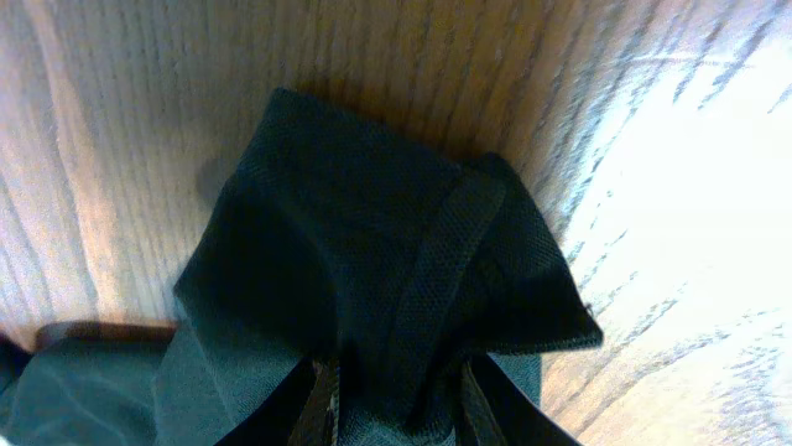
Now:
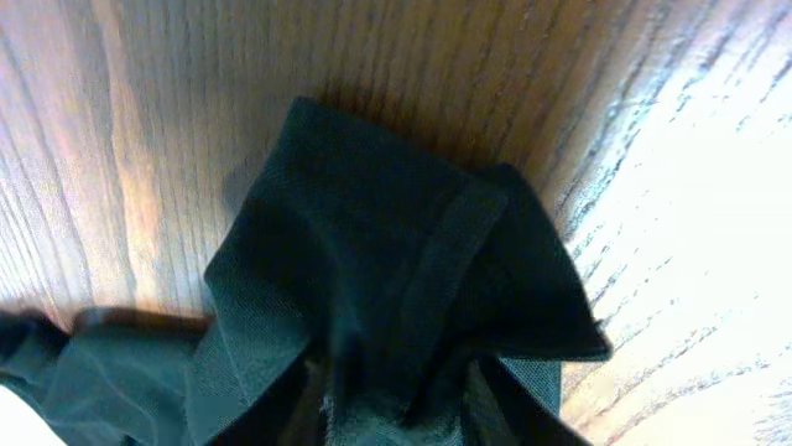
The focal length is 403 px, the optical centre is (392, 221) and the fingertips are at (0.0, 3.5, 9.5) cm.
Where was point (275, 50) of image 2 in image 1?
[215, 38]
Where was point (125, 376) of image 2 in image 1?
[91, 393]
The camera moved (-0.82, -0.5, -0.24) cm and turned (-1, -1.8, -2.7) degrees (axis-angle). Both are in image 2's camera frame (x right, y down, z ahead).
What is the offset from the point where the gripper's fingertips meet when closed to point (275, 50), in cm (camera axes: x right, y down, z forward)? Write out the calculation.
In image 1: (215, 38)
Lens distortion: small
With the camera's turn undone = (215, 38) rotated by (1, 1.8, 2.7) degrees = (237, 24)
Parallax in x = 237 - 275 = -38 px
Pixels from centre = 237 - 392 = -155 px
Depth = (focal length × move right - pixels from centre × move ahead) / parallax = (403 × (-0.82) - (-155) × (-0.24)) / (-38) = (-330.46 - 37.2) / (-38) = -367.66 / (-38) = 9.7 cm
Right of the camera = (x - centre x) × depth / focal length = (275 - 392) × 9.7 / 403 = -2.8 cm
Down from the camera = (y - centre y) × depth / focal length = (50 - 221) × 9.7 / 403 = -4.1 cm
Offset = (right, down, depth) - fingertips = (-2.8, -4.1, 9.7) - (0.0, 3.5, 9.5) = (-2.8, -7.6, 0.2) cm
Would the fingertips close on that exact spot? no
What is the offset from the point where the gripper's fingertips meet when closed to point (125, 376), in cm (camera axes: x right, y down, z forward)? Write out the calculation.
In image 1: (91, 393)
Lens distortion: small
With the camera's turn undone = (91, 393) rotated by (1, 1.8, 2.7) degrees = (105, 367)
Parallax in x = 105 - 125 = -20 px
Pixels from centre = 105 - 392 = -287 px
Depth = (focal length × move right - pixels from centre × move ahead) / parallax = (403 × (-0.82) - (-287) × (-0.24)) / (-20) = (-330.46 - 68.88) / (-20) = -399.34 / (-20) = 20.0 cm
Right of the camera ≈ -13.4 cm
Down from the camera ≈ 7.8 cm
Offset = (right, down, depth) - fingertips = (-13.4, 7.8, 20.0) - (0.0, 3.5, 9.5) = (-13.4, 4.3, 10.5) cm
Would the fingertips close on that exact spot? no
